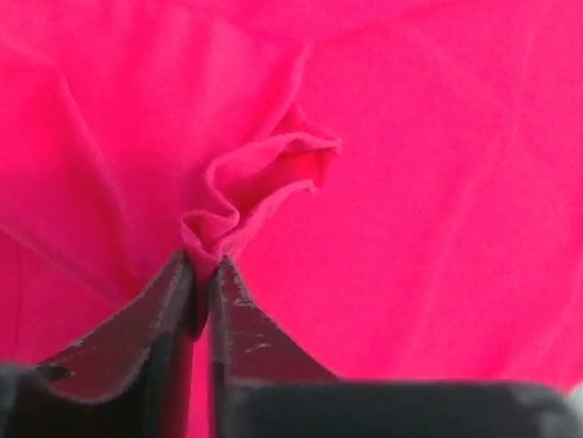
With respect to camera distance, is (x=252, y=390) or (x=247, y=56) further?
(x=247, y=56)

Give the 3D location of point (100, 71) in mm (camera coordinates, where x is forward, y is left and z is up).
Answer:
(230, 77, 59)

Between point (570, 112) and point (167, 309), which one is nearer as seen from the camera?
point (167, 309)

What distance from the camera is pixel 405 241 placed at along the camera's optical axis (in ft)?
1.137

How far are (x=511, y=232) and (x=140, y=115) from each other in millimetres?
263

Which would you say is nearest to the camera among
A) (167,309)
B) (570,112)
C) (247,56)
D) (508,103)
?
(167,309)

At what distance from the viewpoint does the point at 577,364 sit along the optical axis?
1.455 feet

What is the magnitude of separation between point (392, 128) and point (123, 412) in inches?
11.96

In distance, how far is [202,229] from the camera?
0.158 m

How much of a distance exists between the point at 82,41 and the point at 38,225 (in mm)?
76

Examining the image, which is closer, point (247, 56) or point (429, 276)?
point (247, 56)

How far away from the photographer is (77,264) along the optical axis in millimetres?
214

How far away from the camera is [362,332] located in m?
0.333

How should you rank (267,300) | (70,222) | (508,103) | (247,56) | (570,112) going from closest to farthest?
1. (70,222)
2. (247,56)
3. (267,300)
4. (508,103)
5. (570,112)

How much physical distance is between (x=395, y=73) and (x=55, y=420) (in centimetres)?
31.9

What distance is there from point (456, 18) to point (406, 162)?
95 millimetres

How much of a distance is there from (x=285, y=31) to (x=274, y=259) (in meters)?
0.112

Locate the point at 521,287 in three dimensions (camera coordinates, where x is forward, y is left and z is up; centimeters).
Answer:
(40.6, -14.9, -4.4)

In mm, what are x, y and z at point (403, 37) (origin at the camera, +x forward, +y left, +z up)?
(336, -62, 102)

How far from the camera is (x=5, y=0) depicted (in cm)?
20.7

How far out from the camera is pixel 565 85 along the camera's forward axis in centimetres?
42.4

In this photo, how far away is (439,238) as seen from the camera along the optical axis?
1.187 feet

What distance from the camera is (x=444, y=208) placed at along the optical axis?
363 millimetres
